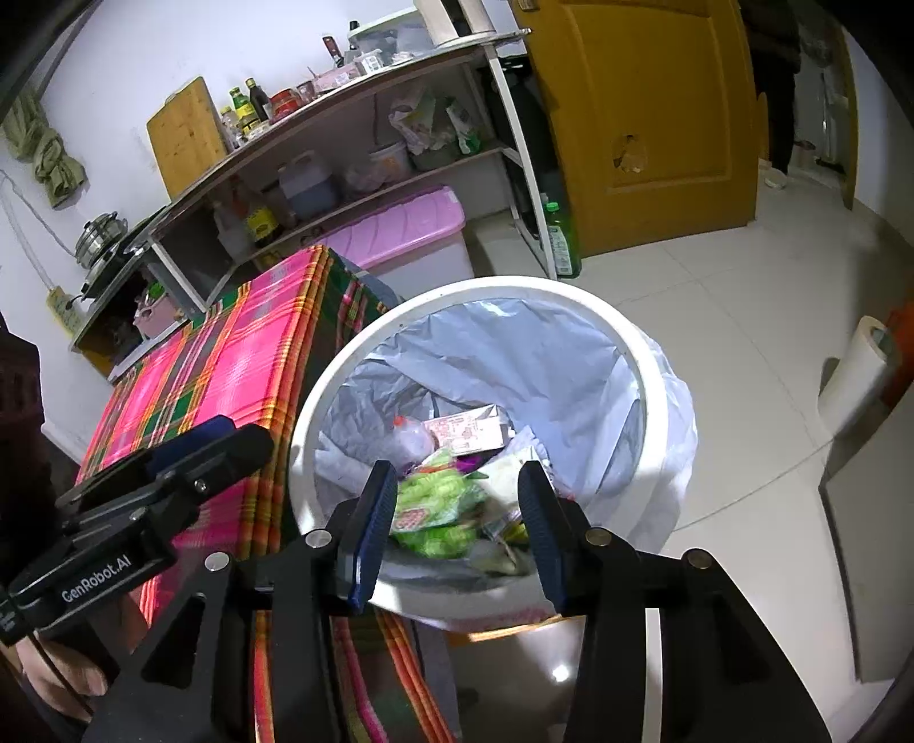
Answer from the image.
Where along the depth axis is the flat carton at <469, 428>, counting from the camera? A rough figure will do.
Approx. 30 centimetres.
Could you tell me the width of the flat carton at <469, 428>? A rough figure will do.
Approx. 4 centimetres.
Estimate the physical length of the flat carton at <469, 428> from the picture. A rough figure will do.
Approx. 6 centimetres.
